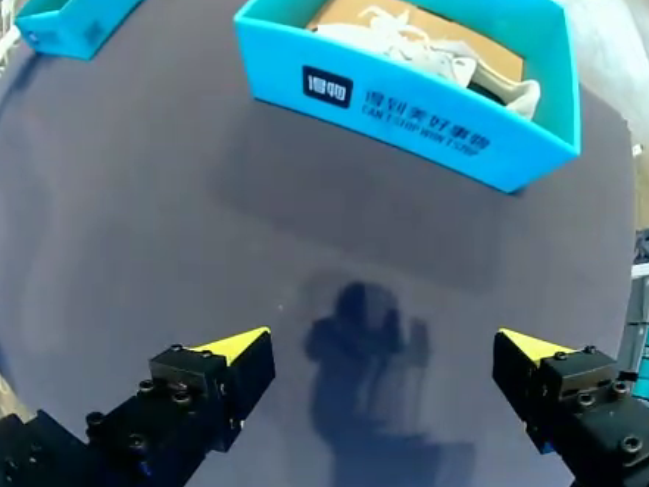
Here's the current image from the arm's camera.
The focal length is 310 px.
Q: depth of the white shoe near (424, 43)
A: 10.9 inches
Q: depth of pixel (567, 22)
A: 9.9 inches
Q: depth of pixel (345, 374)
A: 12.8 inches
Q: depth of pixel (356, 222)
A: 13.8 inches
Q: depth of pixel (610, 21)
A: 56.6 inches
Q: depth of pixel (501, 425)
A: 12.2 inches
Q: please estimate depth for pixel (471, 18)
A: 14.5 inches
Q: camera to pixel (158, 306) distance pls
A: 13.1 inches
